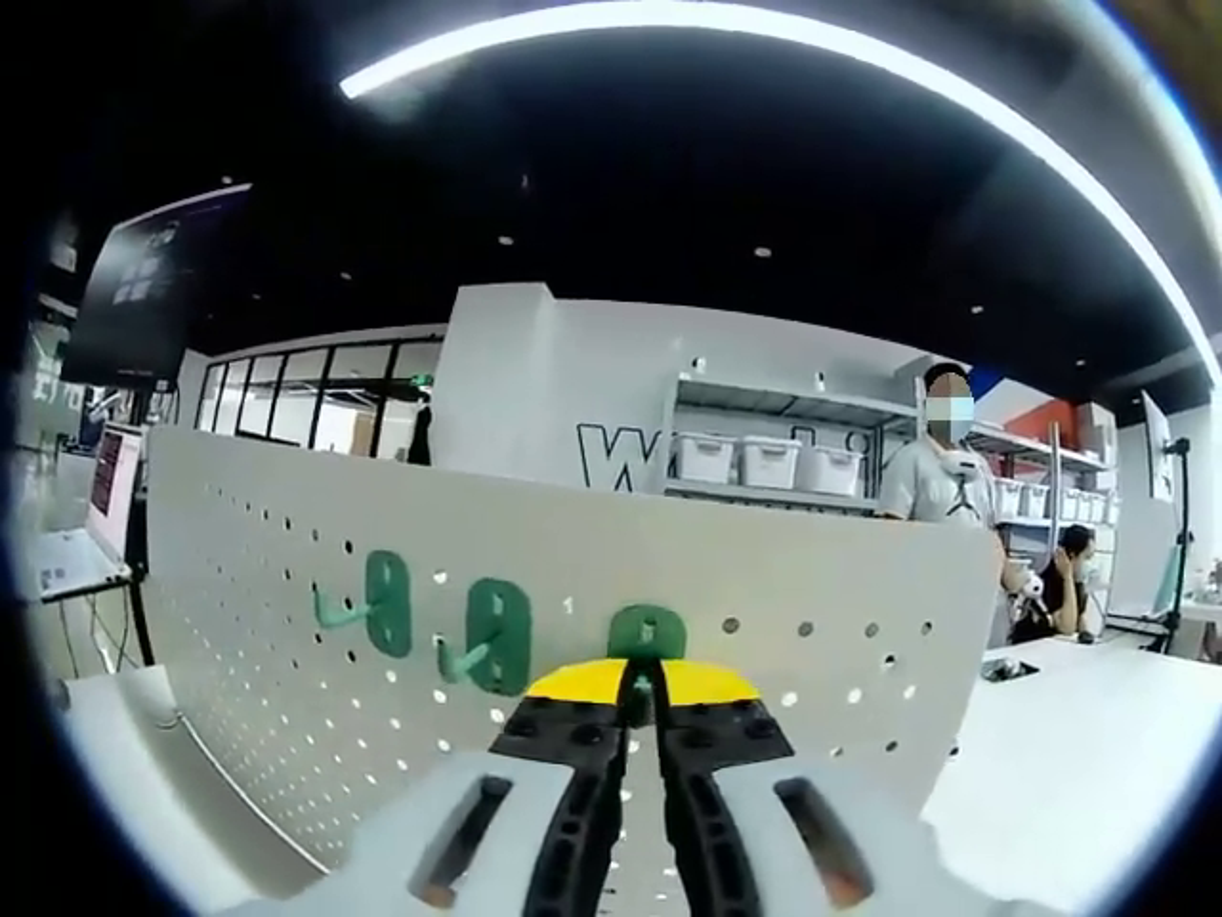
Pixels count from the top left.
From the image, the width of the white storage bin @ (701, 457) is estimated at 11 in.
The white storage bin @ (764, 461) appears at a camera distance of 77 in.
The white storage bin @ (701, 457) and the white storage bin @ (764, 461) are 13 in apart.
